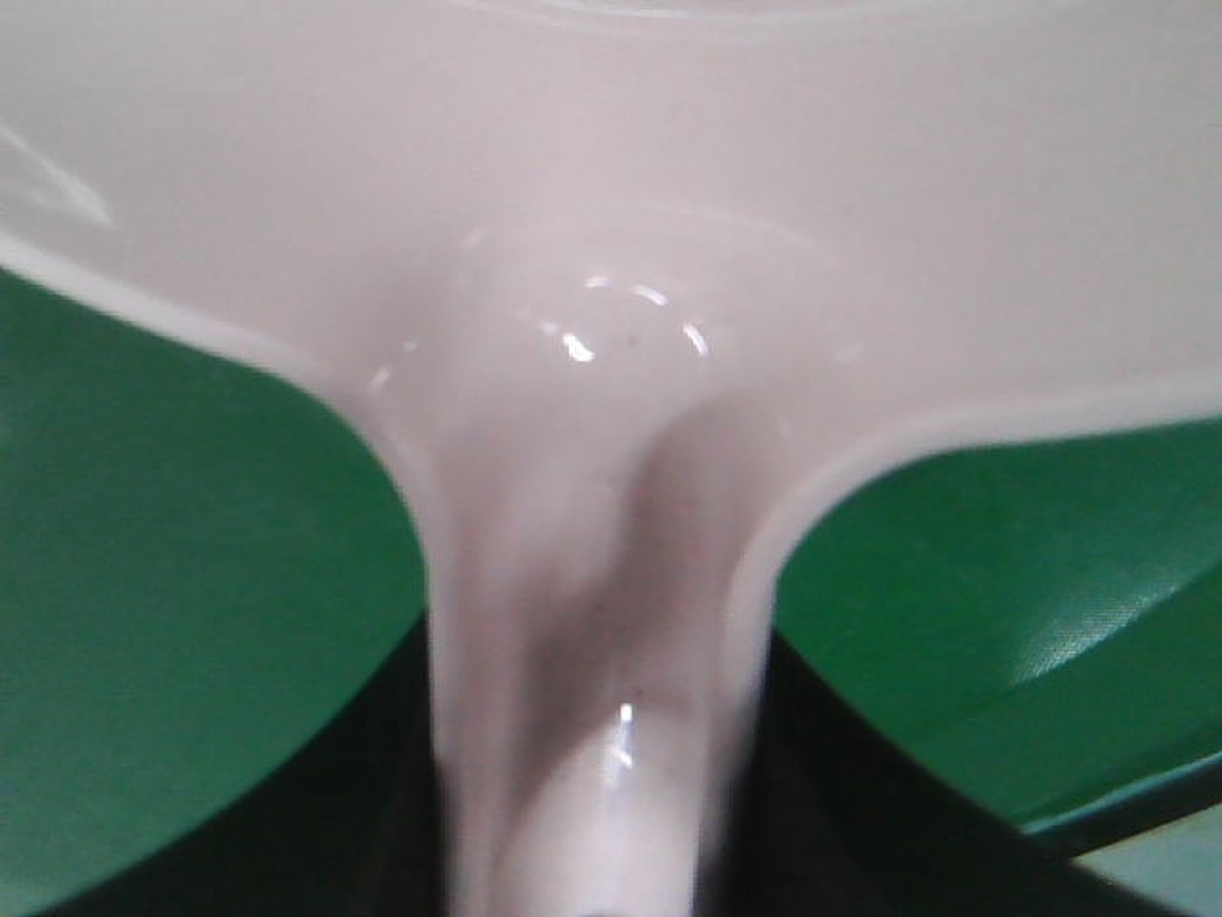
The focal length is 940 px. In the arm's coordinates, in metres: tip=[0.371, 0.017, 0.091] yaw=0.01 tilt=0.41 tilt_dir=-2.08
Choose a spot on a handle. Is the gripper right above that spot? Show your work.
Handle: at (592, 763)
Where the gripper would land: (584, 650)
Error right in the image ≈ 0.005 m
Error up in the image ≈ 0.012 m (measured in the arm's xy plane; from this camera angle, the point appears below the landing spot)
Image right, in the arm's axes = (cos(yaw), sin(yaw)) = (cos(0.01), sin(0.01)) = (1.000, 0.010)
Image up, in the arm's axes = (-sin(yaw), cos(yaw)) = (-0.010, 1.000)
Move = error right × image right + error up × image up = 0.005 × (1.000, 0.010) + 0.012 × (-0.010, 1.000) = (0.005, 0.012) m
Goal = tip + move = (0.371, 0.017) + (0.005, 0.012) = (0.376, 0.029) m
Length of the move = √(0.005² + 0.012²) = 0.013 m
Lined up (within 0.02 m)? 0.013 < 0.02, so yes
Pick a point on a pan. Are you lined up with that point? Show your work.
Pan: at (613, 230)
Where the gripper would land: (584, 650)
Error right in the image ≈ -0.005 m (measured in the arm's xy plane; from this camera angle, the point appears right of the landing spot)
Error up in the image ≈ 0.041 m
Image right, in the arm's axes = (cos(yaw), sin(yaw)) = (cos(0.01), sin(0.01)) = (1.000, 0.010)
Image up, in the arm's axes = (-sin(yaw), cos(yaw)) = (-0.010, 1.000)
Move = error right × image right + error up × image up = -0.005 × (1.000, 0.010) + 0.041 × (-0.010, 1.000) = (-0.005, 0.041) m
Goal = tip + move = (0.371, 0.017) + (-0.005, 0.041) = (0.366, 0.058) m
Length of the move = √((-0.005)² + 0.041²) = 0.041 m
Lined up (within 0.02 m)? 0.041 ≥ 0.02, so no
